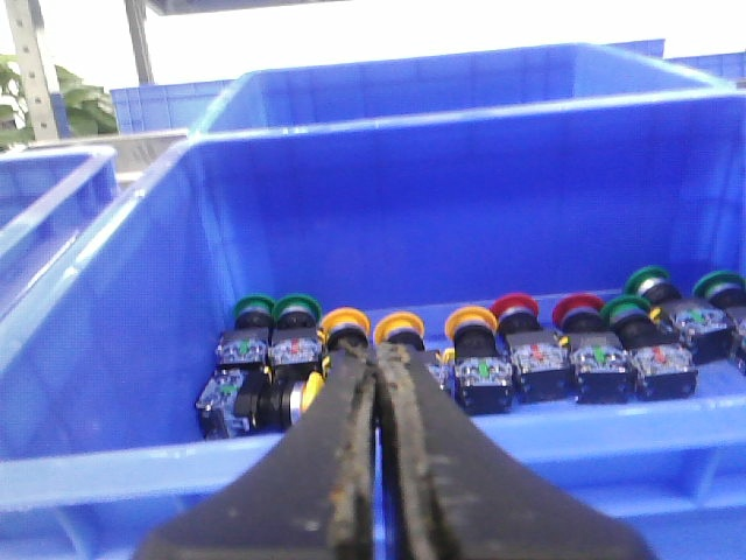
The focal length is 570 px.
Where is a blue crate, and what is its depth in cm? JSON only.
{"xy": [557, 72], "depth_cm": 72.2}
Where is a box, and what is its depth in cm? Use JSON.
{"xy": [55, 191], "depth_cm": 33.6}
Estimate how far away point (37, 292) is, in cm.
22.7
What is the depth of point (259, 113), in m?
0.679
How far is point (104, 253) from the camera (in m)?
0.264
